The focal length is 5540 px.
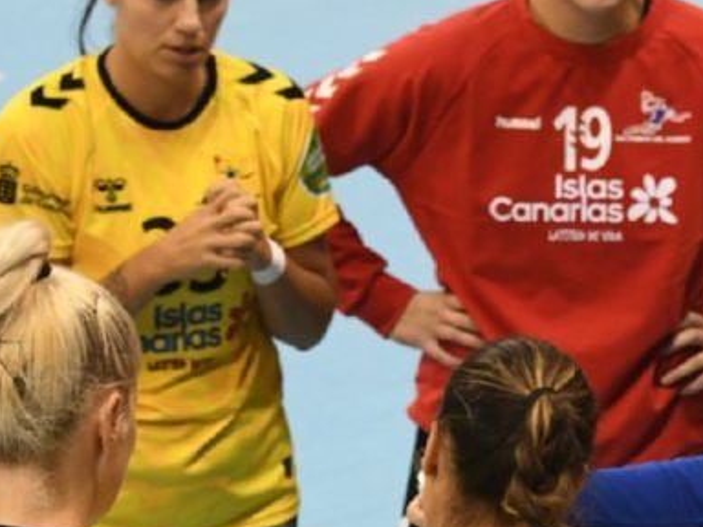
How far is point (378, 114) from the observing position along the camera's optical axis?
12041 millimetres

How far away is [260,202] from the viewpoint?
1175 centimetres

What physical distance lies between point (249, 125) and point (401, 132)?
16.7 inches

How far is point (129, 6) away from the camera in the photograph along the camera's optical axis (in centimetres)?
1152

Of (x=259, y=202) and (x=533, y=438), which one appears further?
(x=259, y=202)

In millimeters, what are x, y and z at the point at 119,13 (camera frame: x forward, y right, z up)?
(11647, -486, 524)

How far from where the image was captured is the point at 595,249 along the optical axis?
11.8 m

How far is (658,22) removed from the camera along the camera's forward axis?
39.2ft

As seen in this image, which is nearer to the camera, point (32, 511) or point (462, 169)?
point (32, 511)

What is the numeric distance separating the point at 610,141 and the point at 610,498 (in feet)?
6.77

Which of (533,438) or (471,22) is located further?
(471,22)

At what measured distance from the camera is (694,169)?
466 inches

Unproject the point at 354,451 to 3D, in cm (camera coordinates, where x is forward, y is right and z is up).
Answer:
(1703, 1, -58)

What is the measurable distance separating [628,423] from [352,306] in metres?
0.95

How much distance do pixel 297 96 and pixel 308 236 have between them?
333 mm

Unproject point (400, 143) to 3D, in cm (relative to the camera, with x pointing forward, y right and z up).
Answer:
(1212, 11, 26)

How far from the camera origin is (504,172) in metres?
11.9

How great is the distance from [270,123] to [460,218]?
0.48 m

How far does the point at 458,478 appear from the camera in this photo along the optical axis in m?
7.60

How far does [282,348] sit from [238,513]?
631cm

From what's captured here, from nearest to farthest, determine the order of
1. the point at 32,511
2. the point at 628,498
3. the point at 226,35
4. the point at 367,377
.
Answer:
the point at 32,511, the point at 628,498, the point at 367,377, the point at 226,35

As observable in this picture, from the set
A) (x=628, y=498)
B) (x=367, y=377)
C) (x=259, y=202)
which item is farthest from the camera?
(x=367, y=377)

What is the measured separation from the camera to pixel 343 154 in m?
12.2
